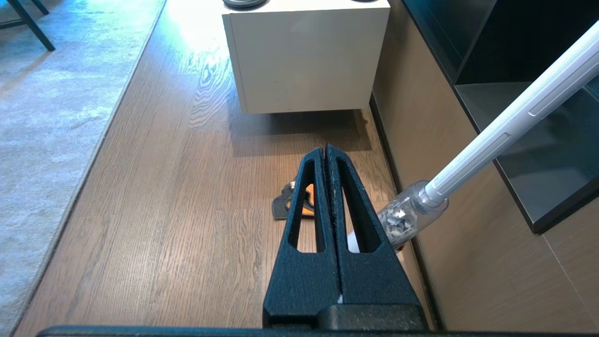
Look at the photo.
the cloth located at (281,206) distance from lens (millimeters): 814
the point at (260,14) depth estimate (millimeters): 659
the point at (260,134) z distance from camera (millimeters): 985
